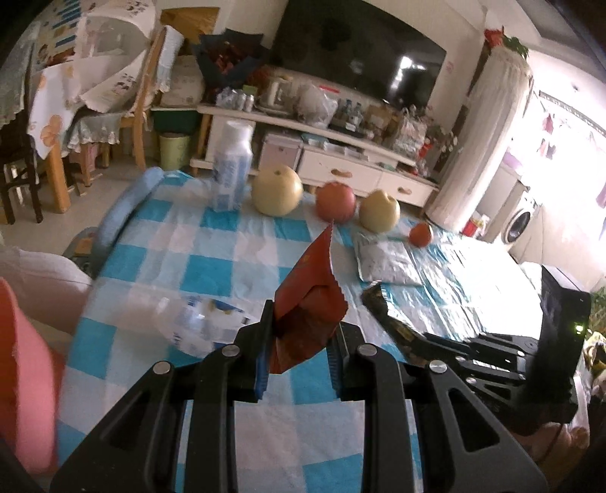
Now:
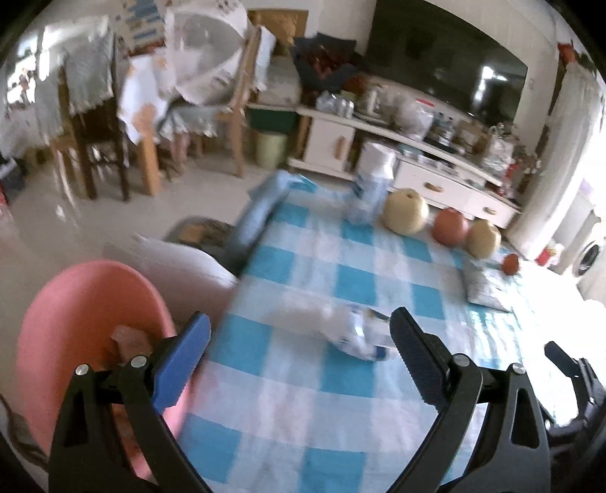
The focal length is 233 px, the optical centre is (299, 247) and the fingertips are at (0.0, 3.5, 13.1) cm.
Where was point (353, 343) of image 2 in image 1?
[189, 340]
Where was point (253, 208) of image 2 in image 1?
[114, 208]
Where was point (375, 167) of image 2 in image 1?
[230, 144]
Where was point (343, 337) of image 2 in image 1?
[176, 334]
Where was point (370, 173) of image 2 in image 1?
[224, 153]
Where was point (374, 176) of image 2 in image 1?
[228, 155]
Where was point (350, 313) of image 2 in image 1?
[185, 306]
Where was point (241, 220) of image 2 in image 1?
[102, 222]
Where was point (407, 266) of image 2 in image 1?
[276, 248]
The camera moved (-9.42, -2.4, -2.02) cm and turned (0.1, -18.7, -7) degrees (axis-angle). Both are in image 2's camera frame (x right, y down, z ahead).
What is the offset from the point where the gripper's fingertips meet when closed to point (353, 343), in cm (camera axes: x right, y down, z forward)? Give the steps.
Same point in image 1: (189, 340)
Lens distortion: too large to triangulate
Depth ~ 20.4 cm
Right of the camera ~ 5.2 cm
Down from the camera ~ 9.1 cm
From the fingertips = (right, down, depth) - fingertips = (5.2, 9.1, 20.4) - (0.0, 3.5, 13.1) = (5.2, 5.6, 7.3) cm
Between the fingers? no
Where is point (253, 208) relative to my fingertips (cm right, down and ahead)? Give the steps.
Same point in image 1: (114, 208)
Lens distortion: too large to triangulate
Depth ~ 34.6 cm
Right of the camera = (x - centre x) * depth / focal length = (253 - 299) * 34.6 / 233 = -6.8 cm
Down from the camera = (y - centre y) * depth / focal length = (208 - 247) * 34.6 / 233 = -5.8 cm
From the fingertips = (right, down, depth) - fingertips = (-6.8, -5.8, 34.6) - (0.0, 3.5, 13.1) = (-6.8, -9.3, 21.5) cm
Between the fingers? no
